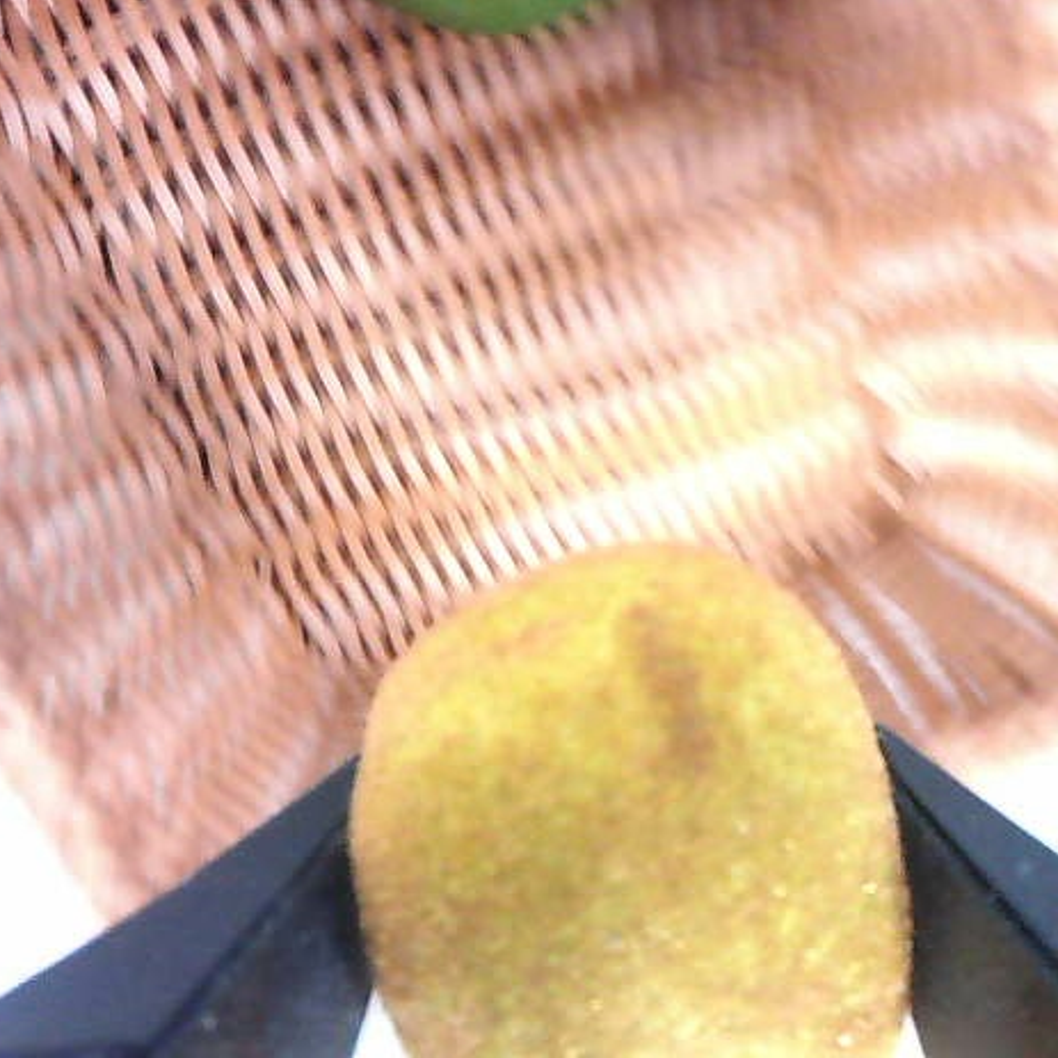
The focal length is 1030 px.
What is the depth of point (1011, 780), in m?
0.17
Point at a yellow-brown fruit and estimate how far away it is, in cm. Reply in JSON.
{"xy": [627, 810], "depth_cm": 8.3}
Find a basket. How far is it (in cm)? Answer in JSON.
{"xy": [465, 398], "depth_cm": 20.5}
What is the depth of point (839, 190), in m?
0.19
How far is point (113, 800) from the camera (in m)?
0.18
